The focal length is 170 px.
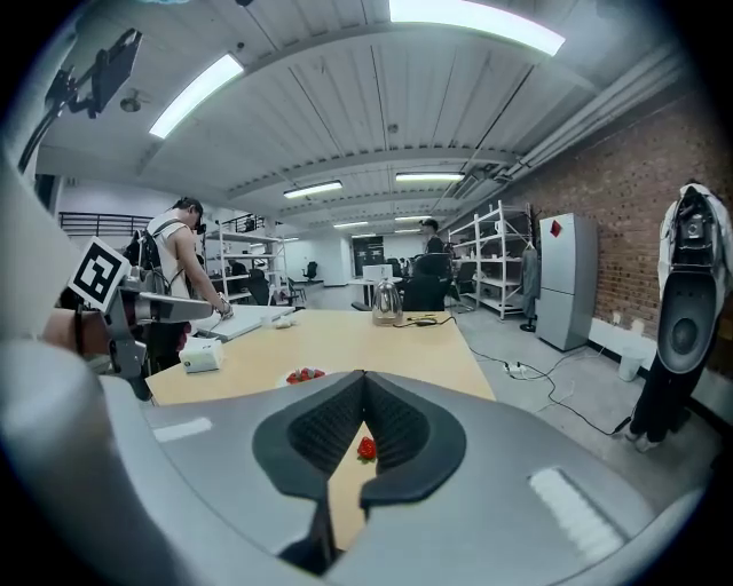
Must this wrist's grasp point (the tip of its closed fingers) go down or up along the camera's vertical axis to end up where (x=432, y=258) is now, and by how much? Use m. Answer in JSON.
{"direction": "up", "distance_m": 0.230}

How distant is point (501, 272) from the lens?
10.343 ft

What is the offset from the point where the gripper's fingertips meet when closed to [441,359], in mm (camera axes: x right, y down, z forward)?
(232, 170, 379)

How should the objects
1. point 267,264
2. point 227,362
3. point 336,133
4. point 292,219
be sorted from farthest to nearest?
point 292,219, point 267,264, point 336,133, point 227,362

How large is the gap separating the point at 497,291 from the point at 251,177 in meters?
5.668

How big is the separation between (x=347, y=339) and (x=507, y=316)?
3212mm

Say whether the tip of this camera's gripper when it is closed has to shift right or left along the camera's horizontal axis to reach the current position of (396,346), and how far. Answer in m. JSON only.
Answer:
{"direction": "right", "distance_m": 0.111}

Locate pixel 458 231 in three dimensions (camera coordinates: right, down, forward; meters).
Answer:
(2.326, -1.433, 4.048)

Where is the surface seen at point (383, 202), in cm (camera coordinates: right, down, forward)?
(38.6, -222.2, 422.0)

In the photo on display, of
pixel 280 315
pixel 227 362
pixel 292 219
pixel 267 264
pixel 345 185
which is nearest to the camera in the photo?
pixel 227 362

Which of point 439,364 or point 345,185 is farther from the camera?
point 345,185

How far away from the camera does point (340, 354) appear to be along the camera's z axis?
0.572 meters

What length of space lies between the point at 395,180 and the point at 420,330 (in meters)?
3.707

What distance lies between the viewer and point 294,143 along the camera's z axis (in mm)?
1928

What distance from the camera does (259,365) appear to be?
1.609 feet

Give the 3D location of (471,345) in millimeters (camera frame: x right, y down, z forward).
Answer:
(1281, 719, 1910)

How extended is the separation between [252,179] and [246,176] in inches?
5.48

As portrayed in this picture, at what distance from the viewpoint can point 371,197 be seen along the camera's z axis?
4220 millimetres

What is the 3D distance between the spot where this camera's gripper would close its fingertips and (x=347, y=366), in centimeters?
43.4

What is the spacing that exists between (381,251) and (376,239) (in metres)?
0.383

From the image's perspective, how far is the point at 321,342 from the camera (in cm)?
67.1

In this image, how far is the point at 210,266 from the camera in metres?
2.923

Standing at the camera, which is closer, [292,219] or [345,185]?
[345,185]

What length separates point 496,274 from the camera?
329.6 centimetres

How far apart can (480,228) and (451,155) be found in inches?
76.55

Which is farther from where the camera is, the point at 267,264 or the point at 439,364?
the point at 267,264

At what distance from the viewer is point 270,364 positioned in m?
0.500
